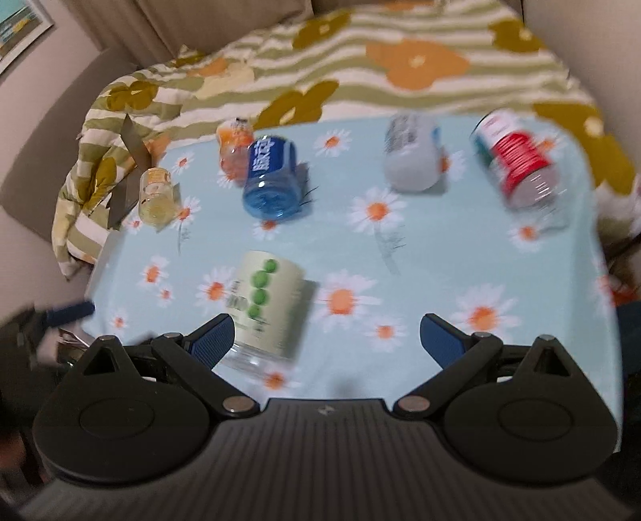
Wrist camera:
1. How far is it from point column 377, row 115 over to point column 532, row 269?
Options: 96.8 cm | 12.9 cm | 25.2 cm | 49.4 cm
49.4 cm
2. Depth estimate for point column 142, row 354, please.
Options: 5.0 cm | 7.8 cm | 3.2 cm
7.8 cm
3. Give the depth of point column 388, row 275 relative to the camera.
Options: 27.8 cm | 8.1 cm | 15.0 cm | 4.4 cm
27.8 cm
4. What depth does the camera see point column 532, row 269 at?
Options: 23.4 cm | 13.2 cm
23.4 cm
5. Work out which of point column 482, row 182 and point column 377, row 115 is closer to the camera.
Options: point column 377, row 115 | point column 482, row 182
point column 482, row 182
